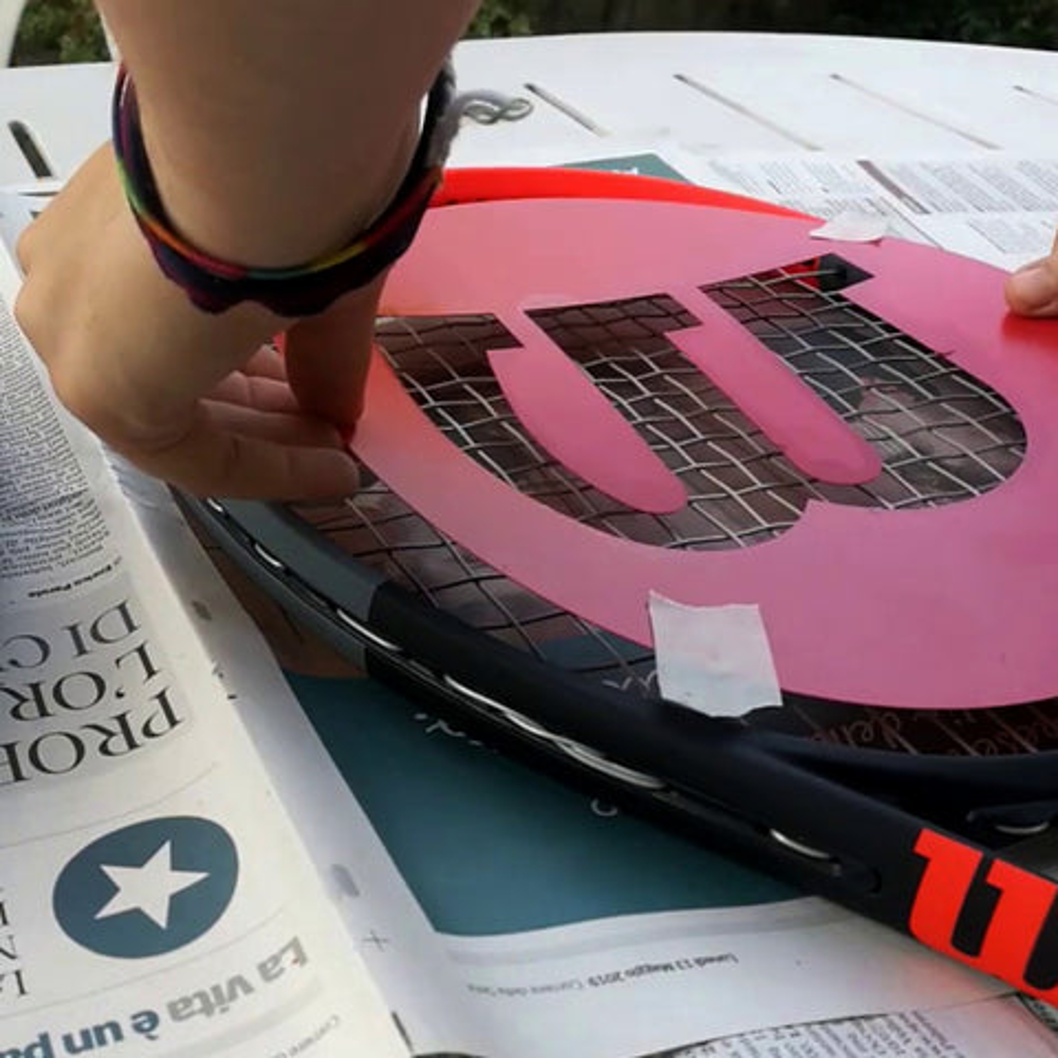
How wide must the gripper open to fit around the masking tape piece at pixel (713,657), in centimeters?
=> About 2.9 cm
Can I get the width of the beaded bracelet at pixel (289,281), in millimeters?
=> About 67 mm
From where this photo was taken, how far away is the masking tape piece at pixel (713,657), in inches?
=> About 23.5 in
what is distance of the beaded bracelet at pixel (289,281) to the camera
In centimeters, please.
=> About 53.6 cm
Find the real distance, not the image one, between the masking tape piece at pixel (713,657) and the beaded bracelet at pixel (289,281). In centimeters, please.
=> About 14.5 cm
